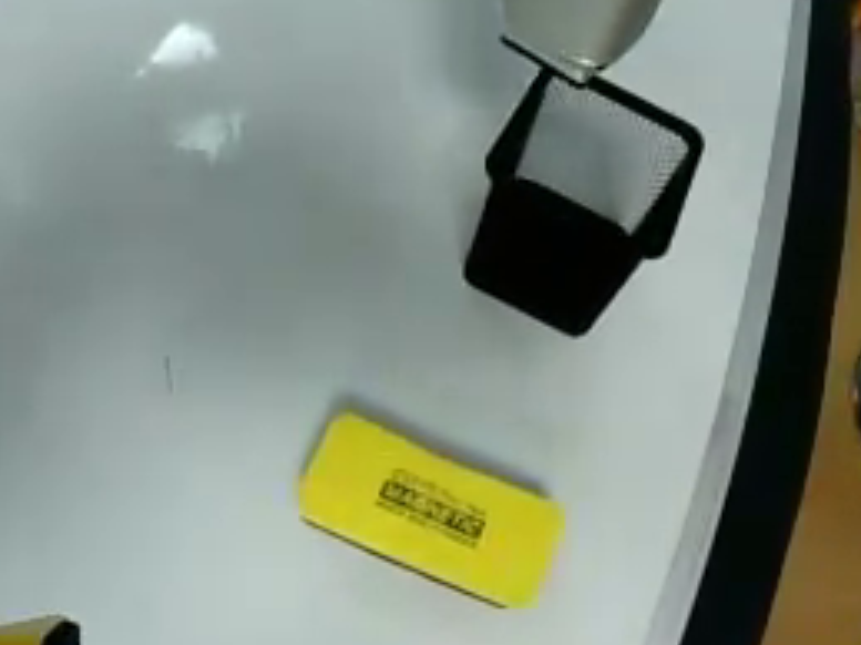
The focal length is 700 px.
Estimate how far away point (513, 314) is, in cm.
35.5
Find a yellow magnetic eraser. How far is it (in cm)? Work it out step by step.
Location: (427, 513)
Edge pixels: (310, 459), (550, 565)
Size in pixels = √((550 - 310)² + (565 - 459)²) = 262 px
Actual size ≈ 11.0 cm
Distance from the camera = focal length × actual size / size in pixels = 700 × 11.0 / 262 = 29.4 cm
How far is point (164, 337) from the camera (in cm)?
32.0
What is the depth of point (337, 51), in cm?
40.2
